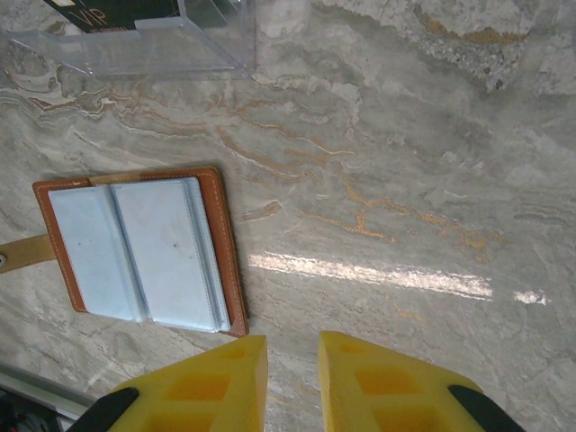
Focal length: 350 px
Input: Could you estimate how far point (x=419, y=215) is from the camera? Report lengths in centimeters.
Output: 15.5 centimeters
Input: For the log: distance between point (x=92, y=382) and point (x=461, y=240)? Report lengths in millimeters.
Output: 337 millimeters
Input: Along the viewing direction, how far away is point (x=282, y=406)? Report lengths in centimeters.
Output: 22.9 centimeters
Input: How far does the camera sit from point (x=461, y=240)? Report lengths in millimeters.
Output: 152 millimeters
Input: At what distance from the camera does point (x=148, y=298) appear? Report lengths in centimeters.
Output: 23.0 centimeters
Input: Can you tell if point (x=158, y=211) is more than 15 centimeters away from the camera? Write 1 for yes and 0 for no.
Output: 1
